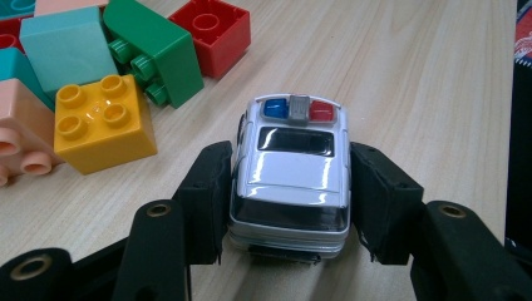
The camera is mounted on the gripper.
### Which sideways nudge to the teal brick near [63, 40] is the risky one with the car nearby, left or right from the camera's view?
Right.

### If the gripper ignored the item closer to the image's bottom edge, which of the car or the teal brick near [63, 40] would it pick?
The teal brick.

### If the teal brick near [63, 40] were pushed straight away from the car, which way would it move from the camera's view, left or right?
Left.

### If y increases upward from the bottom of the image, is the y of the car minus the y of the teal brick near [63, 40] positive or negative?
Negative.

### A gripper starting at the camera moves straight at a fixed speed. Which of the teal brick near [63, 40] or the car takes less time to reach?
The car.

